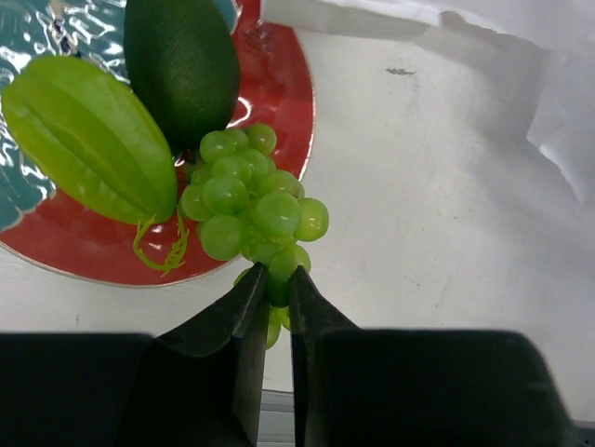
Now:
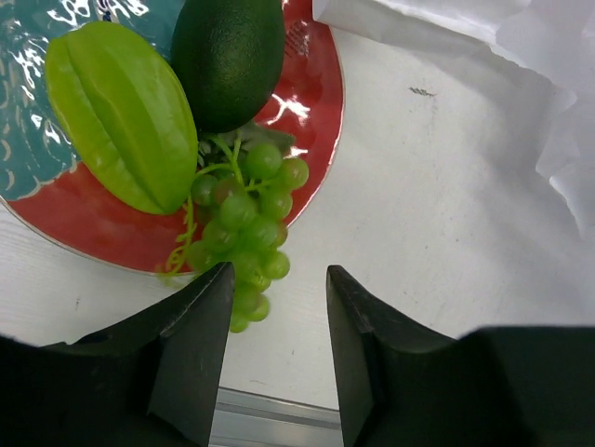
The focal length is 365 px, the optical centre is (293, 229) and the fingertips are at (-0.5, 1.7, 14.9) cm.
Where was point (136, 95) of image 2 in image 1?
[94, 117]
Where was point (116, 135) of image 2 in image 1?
[88, 161]
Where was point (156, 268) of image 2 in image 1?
[145, 281]
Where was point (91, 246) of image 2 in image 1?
[78, 267]
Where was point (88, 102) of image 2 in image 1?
[54, 138]
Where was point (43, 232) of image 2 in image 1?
[30, 258]
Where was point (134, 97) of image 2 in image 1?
[93, 119]
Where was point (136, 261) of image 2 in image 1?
[123, 276]
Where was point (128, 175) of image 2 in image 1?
[113, 194]
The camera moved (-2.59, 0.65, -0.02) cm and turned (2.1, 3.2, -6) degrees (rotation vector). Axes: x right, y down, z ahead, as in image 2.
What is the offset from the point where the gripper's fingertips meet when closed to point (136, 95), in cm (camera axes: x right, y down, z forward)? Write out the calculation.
In image 1: (94, 117)
Lens distortion: small
Corrected for the turn = (94, 117) rotated by (-2.1, -3.2, 6) degrees = (82, 107)
Parallax in x = 82 - 136 = -54 px
Pixels from centre = 82 - 293 = -211 px
Depth = (focal length * move right - pixels from centre * move ahead) / parallax = (365 * (-2.59) - (-211) * (-0.02)) / (-54) = (-945.35 - 4.22) / (-54) = -949.57 / (-54) = 17.6 cm
Right of the camera = (x - centre x) * depth / focal length = (136 - 293) * 17.6 / 365 = -7.6 cm
Down from the camera = (y - centre y) * depth / focal length = (95 - 229) * 17.6 / 365 = -6.5 cm
Offset = (right, down, depth) - fingertips = (-7.6, -6.5, 17.6) - (-0.5, 1.7, 14.9) = (-7.1, -8.2, 2.7) cm
Is that point where the fingertips would close? no
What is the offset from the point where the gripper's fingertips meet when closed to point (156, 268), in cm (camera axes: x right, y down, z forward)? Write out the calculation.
In image 1: (145, 281)
Lens distortion: small
Corrected for the turn = (145, 281) rotated by (-2.1, -3.2, 6) degrees = (114, 279)
Parallax in x = 114 - 156 = -42 px
Pixels from centre = 114 - 293 = -179 px
Depth = (focal length * move right - pixels from centre * move ahead) / parallax = (365 * (-2.59) - (-179) * (-0.02)) / (-42) = (-945.35 - 3.58) / (-42) = -948.93 / (-42) = 22.6 cm
Right of the camera = (x - centre x) * depth / focal length = (156 - 293) * 22.6 / 365 = -8.5 cm
Down from the camera = (y - centre y) * depth / focal length = (268 - 229) * 22.6 / 365 = 2.4 cm
Offset = (right, down, depth) - fingertips = (-8.5, 2.4, 22.6) - (-0.5, 1.7, 14.9) = (-8.0, 0.7, 7.7) cm
Is that point where the fingertips would close? no
